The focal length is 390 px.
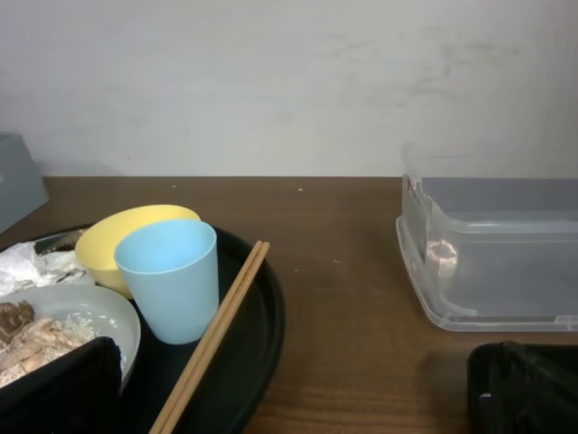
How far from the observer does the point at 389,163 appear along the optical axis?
0.603 m

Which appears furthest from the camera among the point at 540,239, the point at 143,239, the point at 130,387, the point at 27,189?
the point at 27,189

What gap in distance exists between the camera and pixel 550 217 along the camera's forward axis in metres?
0.470

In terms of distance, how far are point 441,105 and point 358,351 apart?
39.2 centimetres

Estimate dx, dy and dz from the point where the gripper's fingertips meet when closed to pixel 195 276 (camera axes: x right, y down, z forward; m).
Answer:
(-0.071, 0.009, 0.193)

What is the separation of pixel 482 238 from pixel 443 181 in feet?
0.605

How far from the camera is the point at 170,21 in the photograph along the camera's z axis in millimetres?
543

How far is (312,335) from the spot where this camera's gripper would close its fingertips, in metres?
0.247

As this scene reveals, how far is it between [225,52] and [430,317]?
442 millimetres

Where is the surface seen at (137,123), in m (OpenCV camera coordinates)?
(-0.237, -0.147, 0.624)

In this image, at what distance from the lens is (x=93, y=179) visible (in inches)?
26.44

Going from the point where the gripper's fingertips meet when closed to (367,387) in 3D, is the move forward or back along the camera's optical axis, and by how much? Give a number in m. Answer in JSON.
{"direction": "forward", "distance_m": 0.189}

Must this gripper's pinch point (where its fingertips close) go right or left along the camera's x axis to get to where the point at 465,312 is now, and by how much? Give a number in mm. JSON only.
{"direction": "right", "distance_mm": 145}

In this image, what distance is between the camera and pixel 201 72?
572 mm

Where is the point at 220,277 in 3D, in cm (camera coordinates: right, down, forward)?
(-6.9, 6.2, 40.3)

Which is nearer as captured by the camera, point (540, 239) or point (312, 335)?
point (540, 239)

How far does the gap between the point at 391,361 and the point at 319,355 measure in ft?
0.187

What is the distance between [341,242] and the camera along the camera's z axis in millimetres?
456

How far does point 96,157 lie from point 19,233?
193mm

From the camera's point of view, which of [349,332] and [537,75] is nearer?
[349,332]

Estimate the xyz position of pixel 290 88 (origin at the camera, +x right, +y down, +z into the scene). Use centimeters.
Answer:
(0.3, -18.6, 56.6)

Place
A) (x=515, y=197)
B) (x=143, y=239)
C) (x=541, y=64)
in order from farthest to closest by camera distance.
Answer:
(x=541, y=64) → (x=515, y=197) → (x=143, y=239)

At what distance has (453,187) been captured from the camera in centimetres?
45.0

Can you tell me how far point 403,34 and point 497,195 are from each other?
0.799 ft

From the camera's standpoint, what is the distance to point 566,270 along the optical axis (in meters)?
0.289

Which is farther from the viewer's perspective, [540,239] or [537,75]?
[537,75]

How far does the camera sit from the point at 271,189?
596mm
